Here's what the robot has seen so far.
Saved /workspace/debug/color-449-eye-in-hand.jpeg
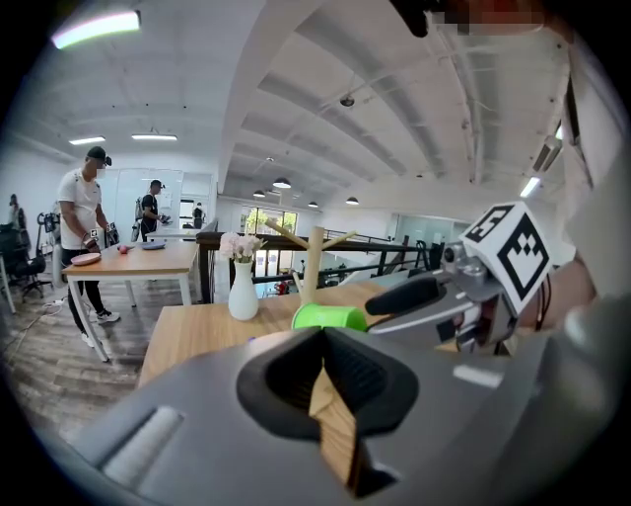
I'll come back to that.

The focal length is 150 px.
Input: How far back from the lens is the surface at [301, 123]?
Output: 306 centimeters
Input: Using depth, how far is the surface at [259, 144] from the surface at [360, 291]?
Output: 531 centimeters
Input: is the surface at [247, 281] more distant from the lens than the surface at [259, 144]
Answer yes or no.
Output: no
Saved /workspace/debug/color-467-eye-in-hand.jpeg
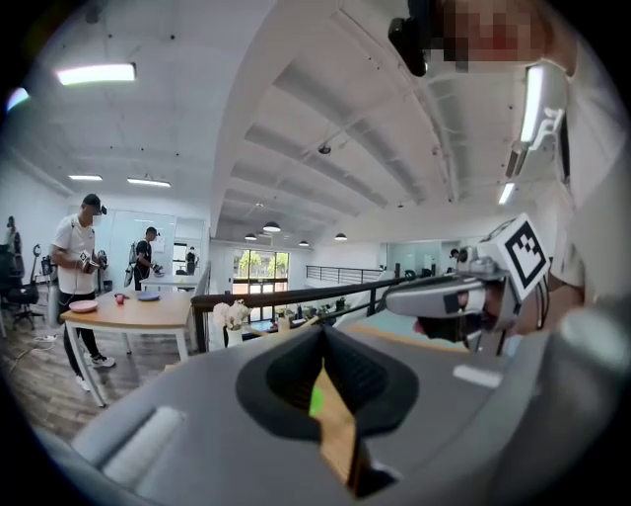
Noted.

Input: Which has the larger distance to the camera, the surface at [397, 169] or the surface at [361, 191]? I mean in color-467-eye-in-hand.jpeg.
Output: the surface at [361, 191]
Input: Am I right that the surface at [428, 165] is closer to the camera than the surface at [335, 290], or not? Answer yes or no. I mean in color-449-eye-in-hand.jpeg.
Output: no
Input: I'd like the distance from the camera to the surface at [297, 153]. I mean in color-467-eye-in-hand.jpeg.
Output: 311 centimeters
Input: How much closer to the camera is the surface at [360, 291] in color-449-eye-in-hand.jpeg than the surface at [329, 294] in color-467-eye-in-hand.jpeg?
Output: 26 centimeters
